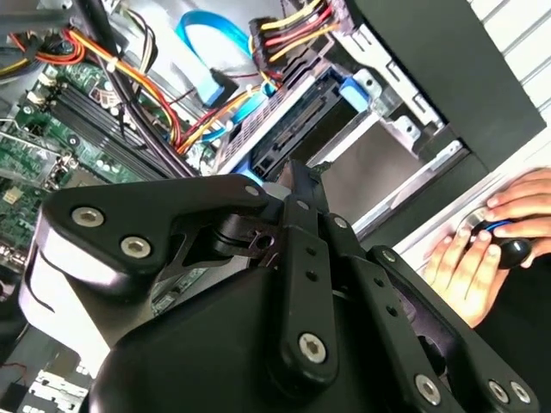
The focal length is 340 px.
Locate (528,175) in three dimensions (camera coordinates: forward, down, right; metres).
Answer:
(0.382, -0.033, 0.287)

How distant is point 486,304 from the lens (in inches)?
15.71

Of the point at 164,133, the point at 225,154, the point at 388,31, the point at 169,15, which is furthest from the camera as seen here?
the point at 164,133

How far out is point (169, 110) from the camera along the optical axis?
0.246 m

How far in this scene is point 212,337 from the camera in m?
0.064

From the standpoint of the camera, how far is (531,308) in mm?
466

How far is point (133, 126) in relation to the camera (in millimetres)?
301

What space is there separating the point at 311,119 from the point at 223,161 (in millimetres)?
67

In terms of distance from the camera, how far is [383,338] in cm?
7.4

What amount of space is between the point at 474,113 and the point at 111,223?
17.4 cm

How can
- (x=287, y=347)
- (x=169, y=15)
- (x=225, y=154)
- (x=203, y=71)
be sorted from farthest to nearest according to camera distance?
(x=169, y=15) > (x=225, y=154) > (x=203, y=71) > (x=287, y=347)

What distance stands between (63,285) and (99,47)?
19.1 centimetres

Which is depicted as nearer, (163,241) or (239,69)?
(163,241)

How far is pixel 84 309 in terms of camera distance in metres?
0.066

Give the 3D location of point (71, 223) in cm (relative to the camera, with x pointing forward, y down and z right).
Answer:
(6.8, 0.4, -4.1)

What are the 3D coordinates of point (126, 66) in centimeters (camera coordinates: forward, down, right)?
(21.6, -8.8, -9.5)

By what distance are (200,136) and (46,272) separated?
8.26 inches

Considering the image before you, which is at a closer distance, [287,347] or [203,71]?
[287,347]

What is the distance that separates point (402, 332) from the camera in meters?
0.077

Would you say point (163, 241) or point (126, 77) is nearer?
point (163, 241)

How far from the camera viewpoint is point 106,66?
0.223 metres

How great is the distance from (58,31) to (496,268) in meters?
0.482

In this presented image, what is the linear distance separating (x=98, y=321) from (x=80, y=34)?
213 millimetres
